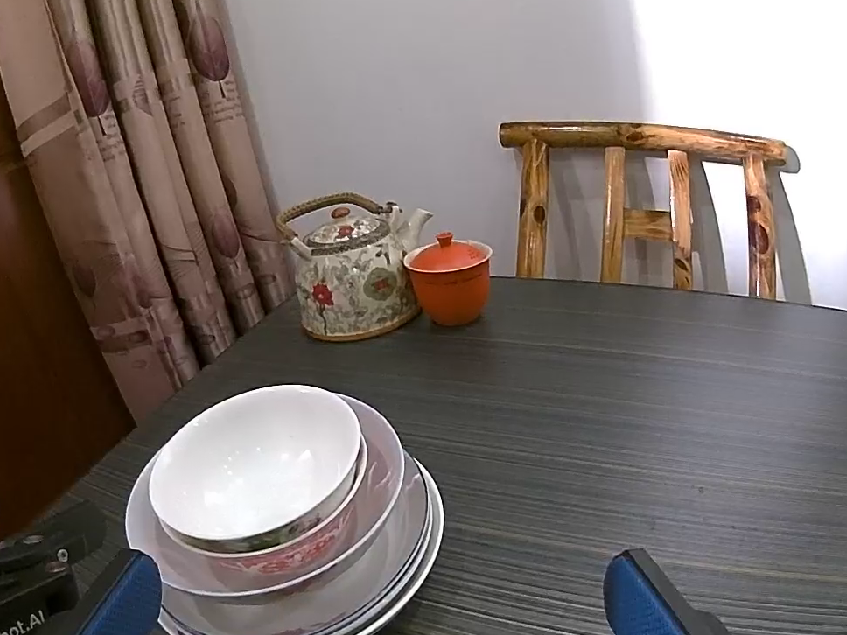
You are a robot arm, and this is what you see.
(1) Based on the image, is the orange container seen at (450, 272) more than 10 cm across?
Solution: No
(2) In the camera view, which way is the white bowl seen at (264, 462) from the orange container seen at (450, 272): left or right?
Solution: Left
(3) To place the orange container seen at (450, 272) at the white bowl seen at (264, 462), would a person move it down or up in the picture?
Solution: Down
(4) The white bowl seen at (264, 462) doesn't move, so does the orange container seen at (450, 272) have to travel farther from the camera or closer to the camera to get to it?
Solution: Closer
